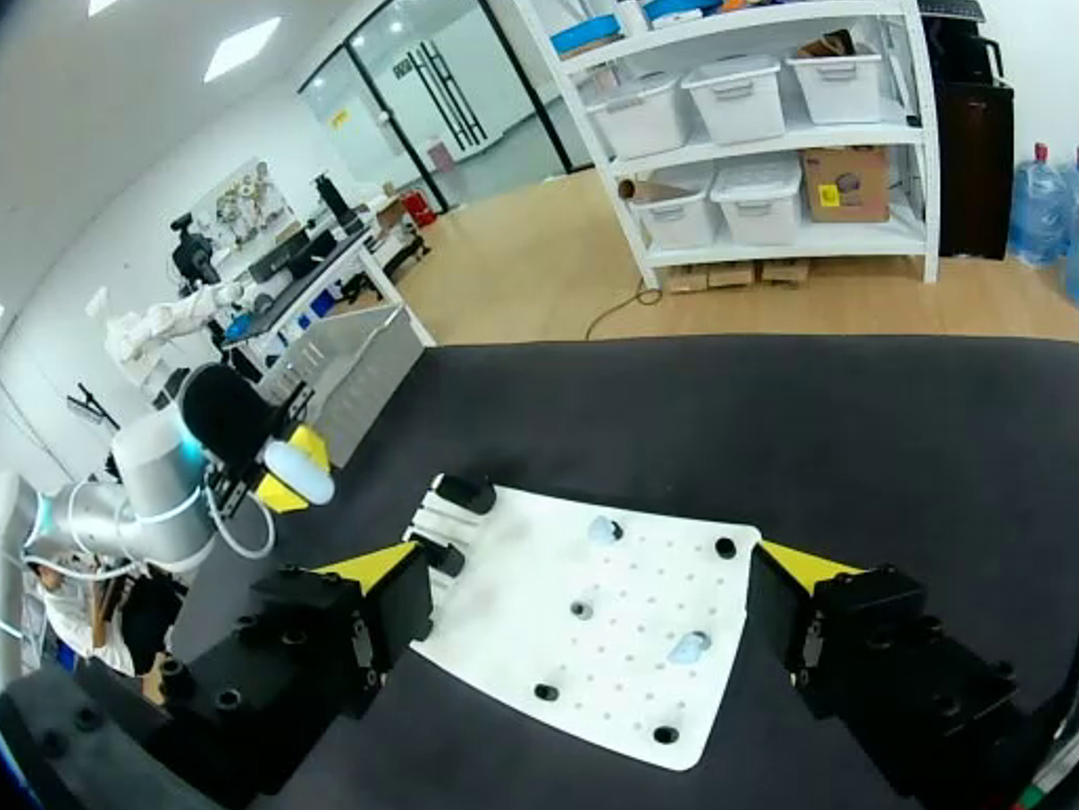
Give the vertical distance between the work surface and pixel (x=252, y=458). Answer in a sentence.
It's 156 millimetres up.
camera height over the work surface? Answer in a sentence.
It's 272 millimetres up.
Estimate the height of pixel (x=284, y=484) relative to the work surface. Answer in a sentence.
Its height is 151 millimetres.
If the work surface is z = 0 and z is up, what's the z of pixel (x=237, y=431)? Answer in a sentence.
It's 178 millimetres up.
